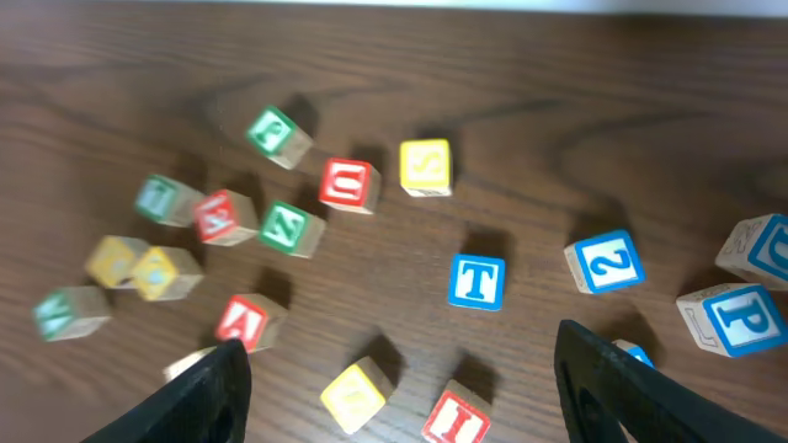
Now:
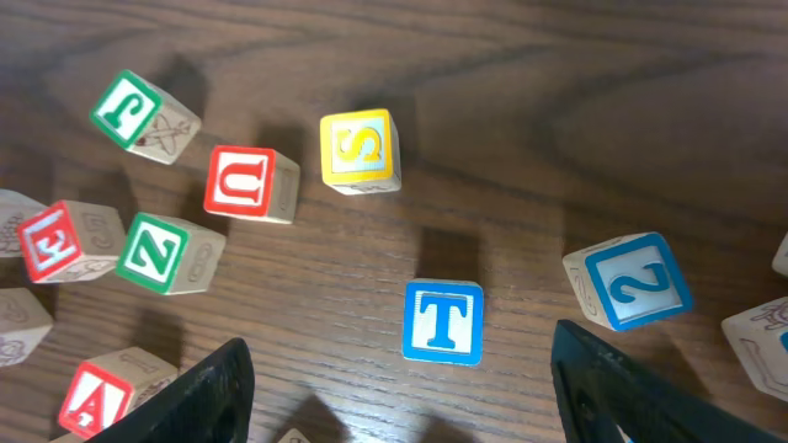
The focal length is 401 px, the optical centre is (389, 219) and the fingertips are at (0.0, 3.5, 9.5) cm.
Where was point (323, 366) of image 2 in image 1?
[389, 314]
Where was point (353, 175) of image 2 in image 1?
[422, 182]
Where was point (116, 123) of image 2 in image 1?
[263, 140]
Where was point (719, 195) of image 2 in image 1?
[680, 210]
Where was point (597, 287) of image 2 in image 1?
[582, 264]
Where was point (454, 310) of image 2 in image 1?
[485, 274]
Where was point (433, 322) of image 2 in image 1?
[470, 281]
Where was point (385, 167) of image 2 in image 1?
[444, 179]
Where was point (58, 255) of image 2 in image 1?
[221, 225]
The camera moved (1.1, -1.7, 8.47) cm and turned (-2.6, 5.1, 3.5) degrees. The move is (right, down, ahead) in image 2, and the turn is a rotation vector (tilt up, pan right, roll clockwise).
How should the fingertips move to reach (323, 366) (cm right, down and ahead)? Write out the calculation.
In image 1: (389, 314)
Lens distortion: small
Without the rotation = (389, 314) rotated by (2.6, -5.1, -3.5) degrees = (359, 296)
Disparity in y = 296 - 366 = -70 px
Pixels from centre = 296 - 219 = 77 px
Depth = (focal length * move down - pixels from centre * move ahead) / disparity = (401 * (-1.7) - 77 * 8.47) / (-70) = (-681.7 - 652.19) / (-70) = -1333.89 / (-70) = 19.1 cm
Right of the camera = (x - centre x) * depth / focal length = (323 - 389) * 19.1 / 401 = -3.1 cm
Down from the camera = (y - centre y) * depth / focal length = (366 - 219) * 19.1 / 401 = 7.0 cm
Offset = (right, down, depth) - fingertips = (-3.1, 7.0, 19.1) - (0.0, 3.5, 9.5) = (-3.1, 3.5, 9.6) cm
Is that point where the fingertips would close? no
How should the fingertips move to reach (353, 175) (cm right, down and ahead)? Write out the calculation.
In image 1: (422, 182)
Lens distortion: small
Without the rotation = (422, 182) rotated by (2.6, -5.1, -3.5) degrees = (383, 163)
Disparity in x = 383 - 353 = 30 px
Pixels from centre = 383 - 389 = -6 px
Depth = (focal length * move right - pixels from centre * move ahead) / disparity = (401 * 1.1 - (-6) * 8.47) / 30 = (441.1 - (-50.82)) / 30 = 491.92 / 30 = 16.4 cm
Right of the camera = (x - centre x) * depth / focal length = (353 - 389) * 16.4 / 401 = -1.5 cm
Down from the camera = (y - centre y) * depth / focal length = (175 - 219) * 16.4 / 401 = -1.8 cm
Offset = (right, down, depth) - fingertips = (-1.5, -1.8, 16.4) - (0.0, 3.5, 9.5) = (-1.5, -5.3, 6.9) cm
Is that point where the fingertips would close? no
